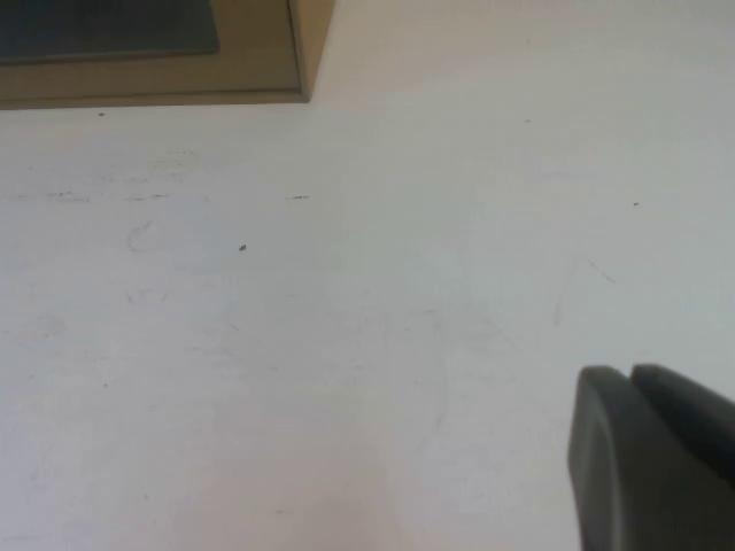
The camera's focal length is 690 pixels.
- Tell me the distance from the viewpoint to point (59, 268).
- 34.7cm
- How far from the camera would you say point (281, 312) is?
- 31.0cm
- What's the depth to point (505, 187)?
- 35.9cm
